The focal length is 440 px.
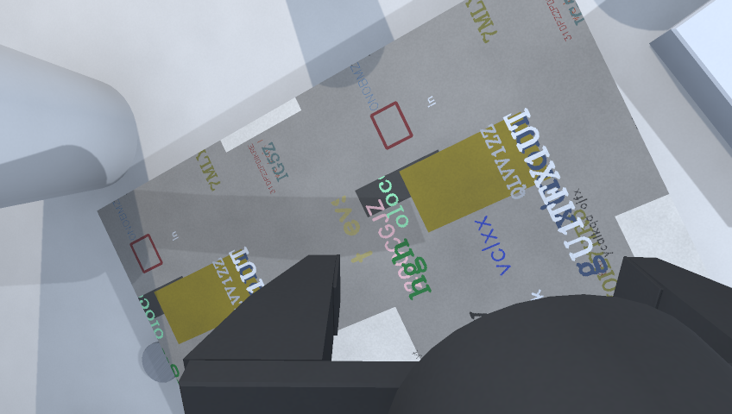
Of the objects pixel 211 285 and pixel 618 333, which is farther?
pixel 211 285

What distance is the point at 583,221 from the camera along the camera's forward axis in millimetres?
158

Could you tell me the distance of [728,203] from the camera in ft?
0.522

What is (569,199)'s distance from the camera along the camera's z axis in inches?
6.25

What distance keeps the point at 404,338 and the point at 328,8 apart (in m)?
0.141

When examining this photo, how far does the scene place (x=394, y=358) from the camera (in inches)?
7.04

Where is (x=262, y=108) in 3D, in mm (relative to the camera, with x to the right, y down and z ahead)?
(-46, -44, 194)

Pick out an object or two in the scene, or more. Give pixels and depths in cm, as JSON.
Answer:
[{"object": "book", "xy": [413, 189], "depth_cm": 17.1}, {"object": "coin", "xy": [156, 364], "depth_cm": 21.7}]

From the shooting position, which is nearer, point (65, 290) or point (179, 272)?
point (179, 272)

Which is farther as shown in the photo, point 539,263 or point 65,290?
point 65,290

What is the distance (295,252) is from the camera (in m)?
0.184

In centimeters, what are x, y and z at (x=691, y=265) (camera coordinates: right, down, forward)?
(11.4, 2.0, 15.2)

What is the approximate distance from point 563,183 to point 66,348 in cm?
25.5

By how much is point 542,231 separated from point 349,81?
9.3cm

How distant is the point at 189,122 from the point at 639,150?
0.608ft

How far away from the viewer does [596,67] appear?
15.3 cm

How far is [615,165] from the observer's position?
15.4 centimetres

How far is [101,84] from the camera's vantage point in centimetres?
20.0
